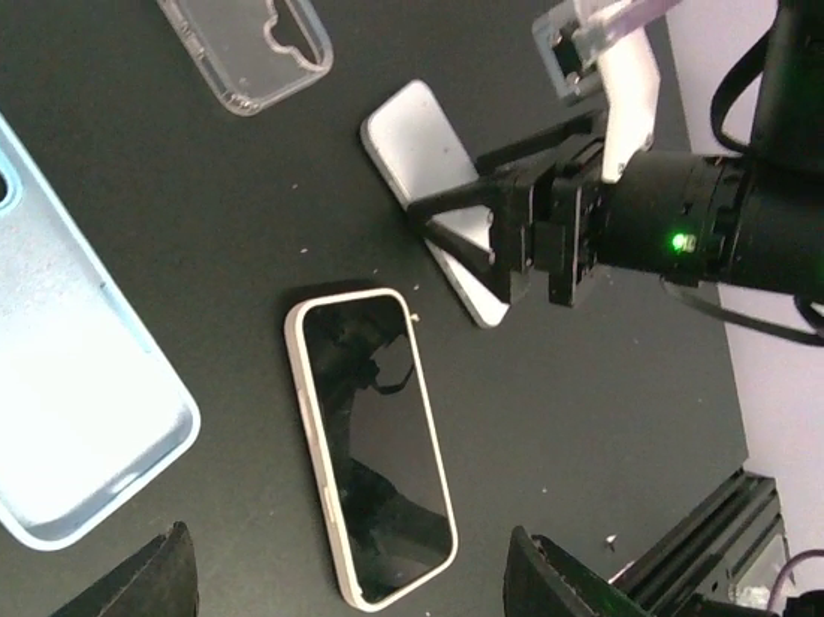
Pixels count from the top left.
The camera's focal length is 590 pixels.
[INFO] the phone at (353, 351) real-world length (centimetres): 15
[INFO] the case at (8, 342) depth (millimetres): 198
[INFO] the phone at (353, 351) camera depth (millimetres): 286
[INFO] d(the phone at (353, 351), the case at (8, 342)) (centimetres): 15
